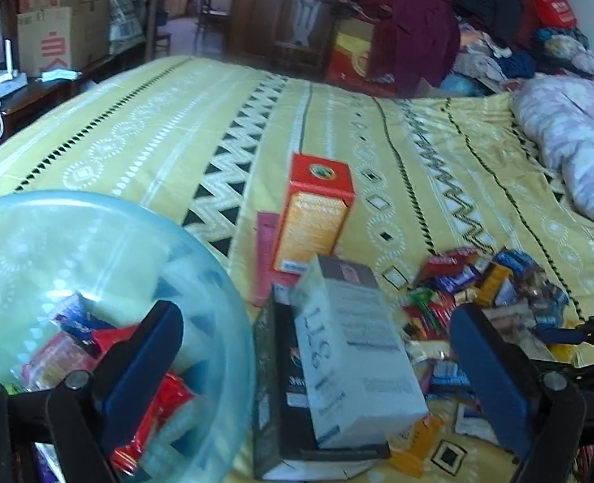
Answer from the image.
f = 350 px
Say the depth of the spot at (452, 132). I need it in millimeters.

1115

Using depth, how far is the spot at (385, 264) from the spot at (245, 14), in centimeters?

188.1

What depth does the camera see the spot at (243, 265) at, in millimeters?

462

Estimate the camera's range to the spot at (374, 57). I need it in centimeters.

149.0

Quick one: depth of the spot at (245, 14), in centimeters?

172.9

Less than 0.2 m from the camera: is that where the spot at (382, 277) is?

No

